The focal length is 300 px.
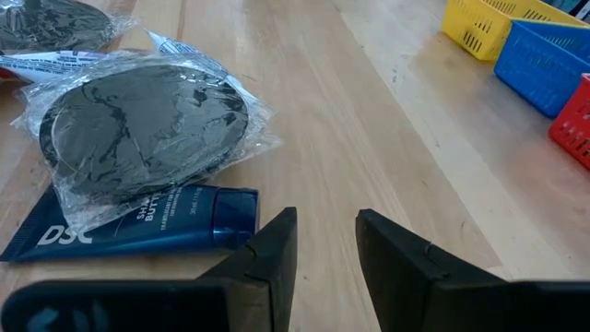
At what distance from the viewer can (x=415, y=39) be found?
1.248ft

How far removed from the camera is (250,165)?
0.18 metres

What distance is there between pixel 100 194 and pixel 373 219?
11.0 centimetres

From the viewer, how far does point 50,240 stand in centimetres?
12.3

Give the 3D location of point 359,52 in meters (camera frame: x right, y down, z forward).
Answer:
(0.068, -0.124, 0.321)

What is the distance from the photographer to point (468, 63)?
1.197ft

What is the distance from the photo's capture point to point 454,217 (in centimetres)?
18.9

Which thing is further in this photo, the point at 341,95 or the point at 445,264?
the point at 341,95

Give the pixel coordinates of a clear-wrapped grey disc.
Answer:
(138, 129)

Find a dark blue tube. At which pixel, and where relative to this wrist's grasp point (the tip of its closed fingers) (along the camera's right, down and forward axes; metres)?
(147, 226), offset (-0.071, 0.005, 0.014)

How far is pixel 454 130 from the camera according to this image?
0.842 ft

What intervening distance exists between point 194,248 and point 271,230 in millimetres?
53

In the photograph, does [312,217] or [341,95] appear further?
[341,95]

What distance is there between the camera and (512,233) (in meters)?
0.19

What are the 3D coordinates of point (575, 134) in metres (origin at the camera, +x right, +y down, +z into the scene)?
(0.245, -0.030, 0.262)

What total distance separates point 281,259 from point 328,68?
245 millimetres

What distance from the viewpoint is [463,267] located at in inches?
2.49

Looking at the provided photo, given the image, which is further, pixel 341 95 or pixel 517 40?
pixel 517 40

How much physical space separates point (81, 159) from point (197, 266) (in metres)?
0.07
